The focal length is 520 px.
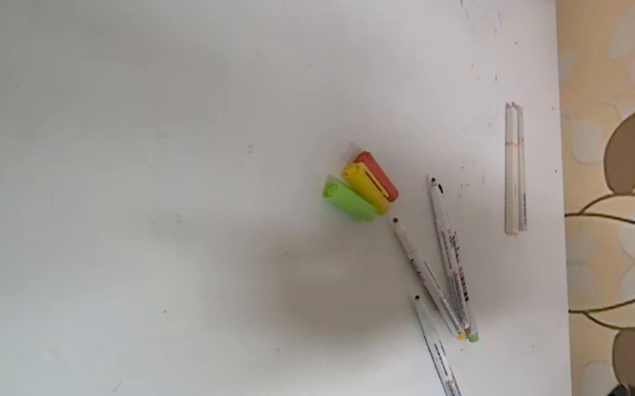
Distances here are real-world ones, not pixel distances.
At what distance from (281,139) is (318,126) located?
3.3cm

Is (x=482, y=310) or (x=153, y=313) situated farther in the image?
(x=482, y=310)

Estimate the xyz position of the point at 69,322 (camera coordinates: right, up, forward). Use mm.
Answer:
(-88, -43, 197)

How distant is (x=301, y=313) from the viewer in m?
0.284

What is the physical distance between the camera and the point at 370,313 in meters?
0.329

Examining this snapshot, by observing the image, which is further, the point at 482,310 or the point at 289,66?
the point at 482,310

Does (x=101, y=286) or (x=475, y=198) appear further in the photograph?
(x=475, y=198)

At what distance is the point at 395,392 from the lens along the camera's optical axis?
1.125ft

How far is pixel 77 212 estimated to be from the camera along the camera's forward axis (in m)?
0.204

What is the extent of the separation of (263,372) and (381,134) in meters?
0.176

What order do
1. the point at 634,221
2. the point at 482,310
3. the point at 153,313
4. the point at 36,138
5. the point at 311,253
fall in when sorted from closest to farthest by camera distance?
the point at 36,138
the point at 153,313
the point at 311,253
the point at 482,310
the point at 634,221

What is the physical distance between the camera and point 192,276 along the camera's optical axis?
0.236 metres

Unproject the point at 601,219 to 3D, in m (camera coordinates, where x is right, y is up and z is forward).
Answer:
(0.430, -0.030, 0.722)

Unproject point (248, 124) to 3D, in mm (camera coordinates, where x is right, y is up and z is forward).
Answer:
(-32, 33, 272)

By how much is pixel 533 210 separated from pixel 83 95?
516 mm

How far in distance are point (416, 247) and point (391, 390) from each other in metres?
0.102

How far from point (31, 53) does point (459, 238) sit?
1.106 feet

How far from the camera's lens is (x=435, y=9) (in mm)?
442

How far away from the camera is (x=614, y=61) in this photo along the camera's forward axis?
733 millimetres

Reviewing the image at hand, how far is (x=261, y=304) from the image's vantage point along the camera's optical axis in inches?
10.39

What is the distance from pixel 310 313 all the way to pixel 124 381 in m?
0.108

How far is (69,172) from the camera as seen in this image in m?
0.205

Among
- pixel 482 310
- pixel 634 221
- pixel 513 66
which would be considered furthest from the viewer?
pixel 634 221
